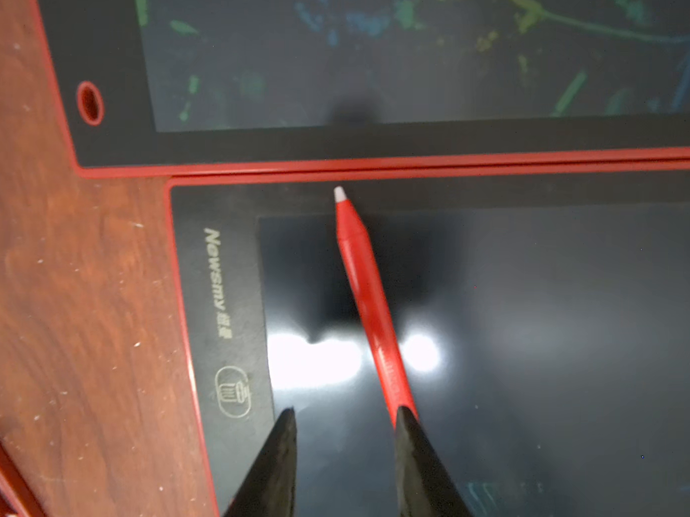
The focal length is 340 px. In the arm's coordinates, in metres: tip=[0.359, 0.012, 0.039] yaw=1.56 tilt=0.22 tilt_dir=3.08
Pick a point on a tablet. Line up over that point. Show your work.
Tablet: at (296, 57)
Going straight down, the gripper lands at: (354, 376)
Offset right in the image ≈ -0.017 m
Offset up in the image ≈ 0.095 m
Image right, in the arm's axes = (cos(yaw), sin(yaw)) = (cos(1.56), sin(1.56)) = (0.011, 1.000)
Image up, in the arm's axes = (-sin(yaw), cos(yaw)) = (-1.000, 0.011)
Move = offset right × image right + offset up × image up = -0.017 × (0.011, 1.000) + 0.095 × (-1.000, 0.011) = (-0.095, -0.016) m
New position = tip + move = (0.359, 0.012) + (-0.095, -0.016) = (0.264, -0.004) m
Length of the move = √((-0.095)² + (-0.016)²) = 0.096 m
Already lined up (within 0.02 m)? 0.096 ≥ 0.02, so no
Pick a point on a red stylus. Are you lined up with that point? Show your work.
Red stylus: at (352, 234)
Going straight down, the gripper lands at: (354, 376)
Offset right in the image ≈ -0.001 m
Offset up in the image ≈ 0.050 m
Image right, in the arm's axes = (cos(yaw), sin(yaw)) = (cos(1.56), sin(1.56)) = (0.011, 1.000)
Image up, in the arm's axes = (-sin(yaw), cos(yaw)) = (-1.000, 0.011)
Move = offset right × image right + offset up × image up = -0.001 × (0.011, 1.000) + 0.050 × (-1.000, 0.011) = (-0.050, 0.000) m
New position = tip + move = (0.359, 0.012) + (-0.050, 0.000) = (0.309, 0.012) m
Length of the move = √((-0.050)² + 0.000²) = 0.050 m
Lined up (within 0.02 m)? 0.050 ≥ 0.02, so no
